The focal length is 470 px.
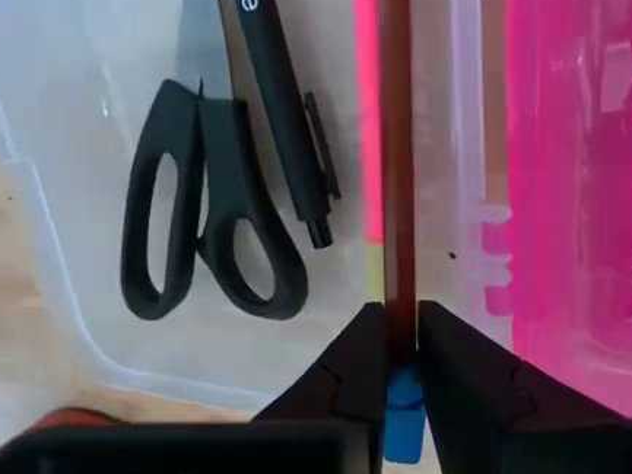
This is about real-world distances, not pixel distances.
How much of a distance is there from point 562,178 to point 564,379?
5.7 centimetres

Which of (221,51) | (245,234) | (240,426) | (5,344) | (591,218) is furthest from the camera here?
(5,344)

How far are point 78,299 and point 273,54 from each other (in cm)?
15.3

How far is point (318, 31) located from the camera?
0.128 meters

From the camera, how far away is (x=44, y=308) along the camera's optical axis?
0.767 feet

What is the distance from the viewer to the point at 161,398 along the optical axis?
216 millimetres

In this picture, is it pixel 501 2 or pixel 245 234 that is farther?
pixel 245 234

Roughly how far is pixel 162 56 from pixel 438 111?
0.092 meters

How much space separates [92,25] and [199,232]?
7.9 cm

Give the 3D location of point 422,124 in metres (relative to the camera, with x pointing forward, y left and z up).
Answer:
(0.122, -0.028, 0.029)

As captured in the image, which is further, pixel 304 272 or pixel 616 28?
pixel 304 272

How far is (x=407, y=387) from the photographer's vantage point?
3.61 inches

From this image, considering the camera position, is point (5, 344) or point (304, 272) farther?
point (5, 344)

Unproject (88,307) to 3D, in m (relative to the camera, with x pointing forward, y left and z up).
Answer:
(0.217, 0.100, -0.031)

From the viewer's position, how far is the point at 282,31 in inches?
5.00

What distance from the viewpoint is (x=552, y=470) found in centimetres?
4.6

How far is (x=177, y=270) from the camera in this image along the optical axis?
15.2 cm

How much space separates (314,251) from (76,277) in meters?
0.121

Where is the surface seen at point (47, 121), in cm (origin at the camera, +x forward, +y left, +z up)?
(18.9, 10.3, 4.4)

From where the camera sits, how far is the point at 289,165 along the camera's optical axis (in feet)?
0.431

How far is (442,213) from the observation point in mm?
126

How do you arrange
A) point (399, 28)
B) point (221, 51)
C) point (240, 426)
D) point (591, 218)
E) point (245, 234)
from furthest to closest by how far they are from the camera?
1. point (245, 234)
2. point (221, 51)
3. point (591, 218)
4. point (399, 28)
5. point (240, 426)

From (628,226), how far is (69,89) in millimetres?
186
